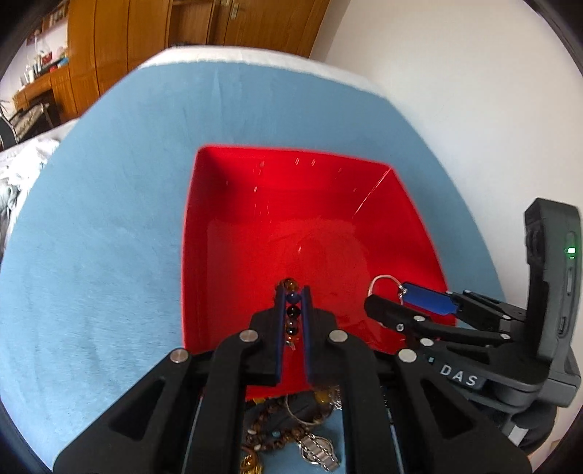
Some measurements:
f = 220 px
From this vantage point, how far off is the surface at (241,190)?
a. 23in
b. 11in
b.
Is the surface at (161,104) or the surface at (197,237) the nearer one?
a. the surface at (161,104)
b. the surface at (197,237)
b.
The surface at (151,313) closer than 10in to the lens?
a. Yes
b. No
a.
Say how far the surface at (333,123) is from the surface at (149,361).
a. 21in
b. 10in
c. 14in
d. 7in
a.
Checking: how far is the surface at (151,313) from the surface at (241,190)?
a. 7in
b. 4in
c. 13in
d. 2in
a.
